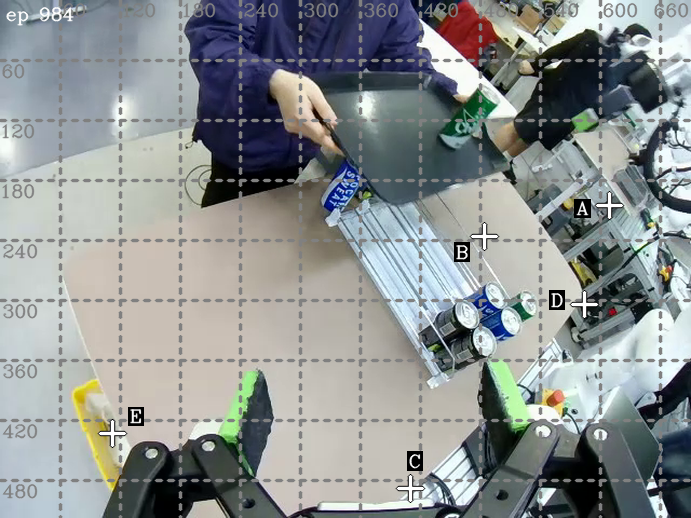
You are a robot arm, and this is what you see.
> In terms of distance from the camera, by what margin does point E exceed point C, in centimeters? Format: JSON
{"estimate_cm": 48.5}
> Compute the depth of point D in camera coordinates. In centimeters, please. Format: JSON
{"estimate_cm": 233.2}
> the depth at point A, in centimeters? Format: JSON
{"estimate_cm": 285.5}
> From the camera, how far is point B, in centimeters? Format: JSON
{"estimate_cm": 95.3}
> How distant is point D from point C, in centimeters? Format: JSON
{"estimate_cm": 234.2}
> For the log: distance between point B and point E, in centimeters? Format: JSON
{"estimate_cm": 129.0}
